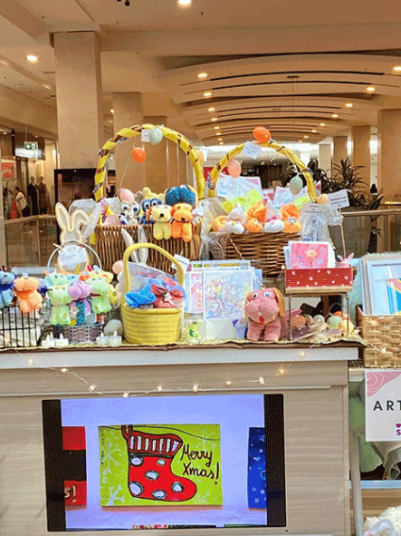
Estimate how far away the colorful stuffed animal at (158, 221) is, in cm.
262.3
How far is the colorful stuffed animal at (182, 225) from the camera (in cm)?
262.1
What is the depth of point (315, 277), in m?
2.418
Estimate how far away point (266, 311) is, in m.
2.311
